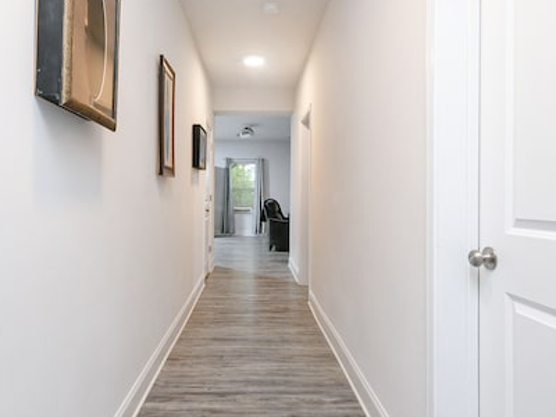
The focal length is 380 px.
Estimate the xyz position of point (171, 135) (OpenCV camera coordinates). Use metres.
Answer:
(-0.69, -0.47, 2.44)

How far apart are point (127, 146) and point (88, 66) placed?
618 mm

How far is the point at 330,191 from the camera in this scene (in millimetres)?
2877

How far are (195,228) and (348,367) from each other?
6.74 ft

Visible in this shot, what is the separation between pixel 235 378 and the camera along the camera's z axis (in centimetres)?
222

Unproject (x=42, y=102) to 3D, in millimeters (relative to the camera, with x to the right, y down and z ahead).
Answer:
(-624, -281, 976)

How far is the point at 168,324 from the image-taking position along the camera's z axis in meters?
2.53

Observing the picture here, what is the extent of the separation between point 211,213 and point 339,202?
9.06ft

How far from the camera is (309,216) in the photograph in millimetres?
4024

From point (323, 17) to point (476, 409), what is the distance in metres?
2.89

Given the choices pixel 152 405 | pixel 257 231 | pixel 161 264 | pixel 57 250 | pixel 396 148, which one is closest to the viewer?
pixel 57 250

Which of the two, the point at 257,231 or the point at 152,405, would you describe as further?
the point at 257,231

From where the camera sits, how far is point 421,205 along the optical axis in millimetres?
1306

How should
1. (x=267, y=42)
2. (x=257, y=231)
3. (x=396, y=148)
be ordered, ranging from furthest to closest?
1. (x=257, y=231)
2. (x=267, y=42)
3. (x=396, y=148)

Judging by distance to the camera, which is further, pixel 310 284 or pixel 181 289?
pixel 310 284

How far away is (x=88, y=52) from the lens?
109cm

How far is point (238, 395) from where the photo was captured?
2.04 meters

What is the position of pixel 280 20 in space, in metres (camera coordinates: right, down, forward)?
(0.01, -1.58, 3.18)

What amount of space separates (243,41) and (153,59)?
66.5 inches

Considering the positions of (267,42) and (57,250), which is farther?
(267,42)

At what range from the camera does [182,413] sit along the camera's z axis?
1852 mm

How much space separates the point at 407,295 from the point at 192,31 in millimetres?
2971

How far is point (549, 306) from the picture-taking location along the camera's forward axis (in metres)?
0.93
